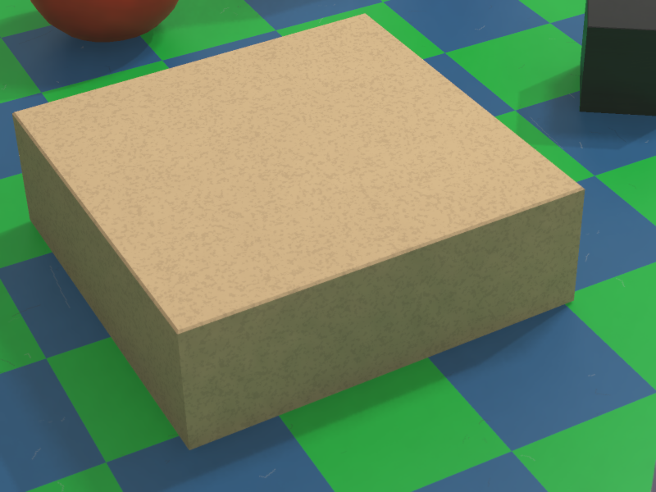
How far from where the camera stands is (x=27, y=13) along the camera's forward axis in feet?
2.440

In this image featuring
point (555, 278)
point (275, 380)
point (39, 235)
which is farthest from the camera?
point (39, 235)

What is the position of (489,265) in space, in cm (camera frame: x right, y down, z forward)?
(5.6, 0.7, 51.9)

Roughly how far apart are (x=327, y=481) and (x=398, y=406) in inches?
1.67

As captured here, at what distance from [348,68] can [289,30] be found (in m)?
0.139

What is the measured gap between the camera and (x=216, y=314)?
47.0 cm

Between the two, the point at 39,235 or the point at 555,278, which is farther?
the point at 39,235

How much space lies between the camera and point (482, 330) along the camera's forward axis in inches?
21.06

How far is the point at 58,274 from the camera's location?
0.572 metres

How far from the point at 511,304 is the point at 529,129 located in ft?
0.443

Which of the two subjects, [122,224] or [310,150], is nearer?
[122,224]

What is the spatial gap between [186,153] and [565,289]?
14.6 centimetres

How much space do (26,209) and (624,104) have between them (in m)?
0.259

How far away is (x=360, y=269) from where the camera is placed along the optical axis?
48.8 centimetres

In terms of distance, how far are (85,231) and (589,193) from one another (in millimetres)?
209

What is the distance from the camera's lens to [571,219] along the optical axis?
1.730 ft

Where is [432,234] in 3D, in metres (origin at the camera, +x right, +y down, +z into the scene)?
(0.035, -0.004, 0.501)

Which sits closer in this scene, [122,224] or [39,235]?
[122,224]

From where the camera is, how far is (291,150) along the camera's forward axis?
1.787ft

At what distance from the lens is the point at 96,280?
534mm

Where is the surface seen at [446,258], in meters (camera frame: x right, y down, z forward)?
(0.040, 0.004, 0.506)

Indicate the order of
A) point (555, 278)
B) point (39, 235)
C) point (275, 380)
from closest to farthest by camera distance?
point (275, 380)
point (555, 278)
point (39, 235)

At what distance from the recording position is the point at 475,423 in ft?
1.646
